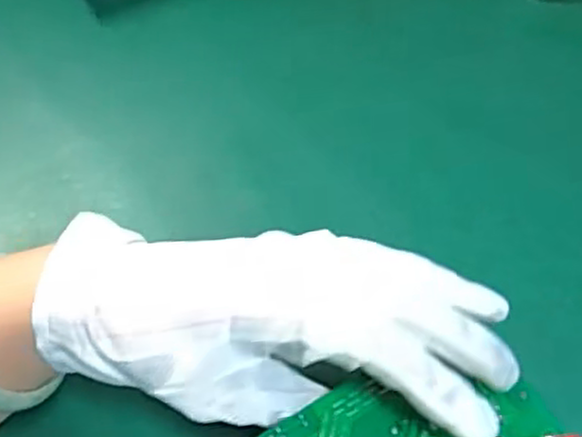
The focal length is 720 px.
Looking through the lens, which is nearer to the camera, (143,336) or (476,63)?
(143,336)

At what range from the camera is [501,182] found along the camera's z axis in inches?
16.36

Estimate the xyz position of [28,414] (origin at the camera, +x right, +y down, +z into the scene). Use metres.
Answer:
(-0.118, 0.088, 0.332)

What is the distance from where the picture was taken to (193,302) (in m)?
0.271

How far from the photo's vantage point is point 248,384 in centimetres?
27.2

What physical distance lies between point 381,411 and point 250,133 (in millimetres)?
210

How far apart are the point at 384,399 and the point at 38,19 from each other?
1.169 ft

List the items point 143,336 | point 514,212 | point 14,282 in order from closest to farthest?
point 143,336, point 14,282, point 514,212

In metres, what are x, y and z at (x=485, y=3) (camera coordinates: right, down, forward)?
(0.136, -0.150, 0.489)

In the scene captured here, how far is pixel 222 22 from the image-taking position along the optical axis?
0.480 meters

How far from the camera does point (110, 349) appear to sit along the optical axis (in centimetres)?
27.4

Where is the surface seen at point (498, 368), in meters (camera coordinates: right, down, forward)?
(0.080, 0.058, 0.277)

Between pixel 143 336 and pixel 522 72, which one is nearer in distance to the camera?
pixel 143 336

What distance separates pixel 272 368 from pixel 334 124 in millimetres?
199

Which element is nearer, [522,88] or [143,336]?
[143,336]

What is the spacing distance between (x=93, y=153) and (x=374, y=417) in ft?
0.811

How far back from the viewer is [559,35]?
47.6 cm

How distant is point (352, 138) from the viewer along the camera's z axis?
17.06 inches

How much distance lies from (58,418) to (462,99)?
292 millimetres

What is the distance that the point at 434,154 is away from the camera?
0.426 metres

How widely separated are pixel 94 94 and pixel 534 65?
28.5cm

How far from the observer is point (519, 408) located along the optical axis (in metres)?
0.285

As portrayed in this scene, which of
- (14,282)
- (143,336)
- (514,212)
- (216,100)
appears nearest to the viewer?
(143,336)
